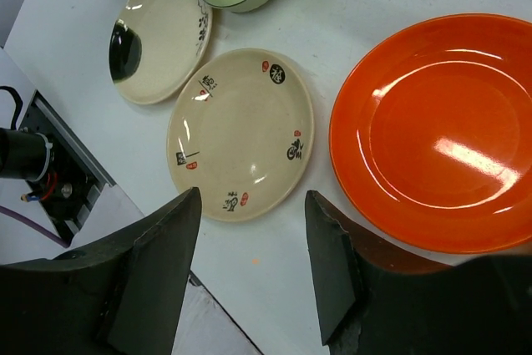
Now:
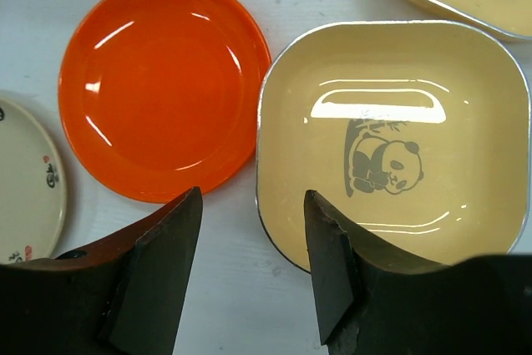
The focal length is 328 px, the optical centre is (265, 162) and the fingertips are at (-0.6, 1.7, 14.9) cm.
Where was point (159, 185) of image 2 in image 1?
[397, 219]
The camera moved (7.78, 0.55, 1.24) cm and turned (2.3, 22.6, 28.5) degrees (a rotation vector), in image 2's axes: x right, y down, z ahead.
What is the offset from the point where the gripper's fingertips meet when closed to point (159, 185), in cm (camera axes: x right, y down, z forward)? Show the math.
Match in image 1: (397, 219)
Lens distortion: small
Corrected for the turn = (397, 219) rotated by (-2.3, -22.6, -28.5) degrees = (279, 193)
Parallax in x = 279 - 159 = 120 px
Pixels from centre = 279 - 265 = 14 px
Depth = (focal length * move right - pixels from centre * move ahead) / parallax = (328 * 7.78 - 14 * 1.24) / 120 = (2551.84 - 17.36) / 120 = 2534.48 / 120 = 21.1 cm
Right of the camera = (x - centre x) * depth / focal length = (159 - 265) * 21.1 / 328 = -6.8 cm
Down from the camera = (y - centre y) * depth / focal length = (185 - 162) * 21.1 / 328 = 1.5 cm
From the fingertips = (right, down, depth) - fingertips = (-6.8, 1.5, 21.1) - (-0.6, 1.7, 14.9) = (-6.2, -0.2, 6.2) cm
Would the fingertips close on that exact spot? no
